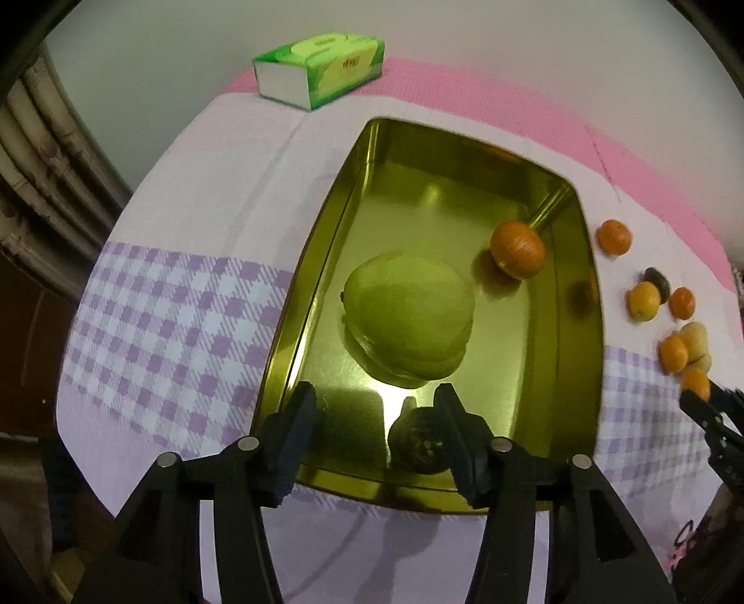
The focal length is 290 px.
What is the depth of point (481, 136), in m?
0.25
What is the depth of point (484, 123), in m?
0.26
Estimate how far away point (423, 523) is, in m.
0.13
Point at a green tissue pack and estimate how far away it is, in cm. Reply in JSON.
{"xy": [311, 72], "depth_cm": 20.2}
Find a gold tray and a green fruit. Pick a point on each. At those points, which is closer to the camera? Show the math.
Gold tray: pixel (414, 187), depth ≈ 21.1 cm
Green fruit: pixel (409, 307), depth ≈ 11.1 cm
Compare the depths: 11.1 < 21.1
Closer to the camera: green fruit
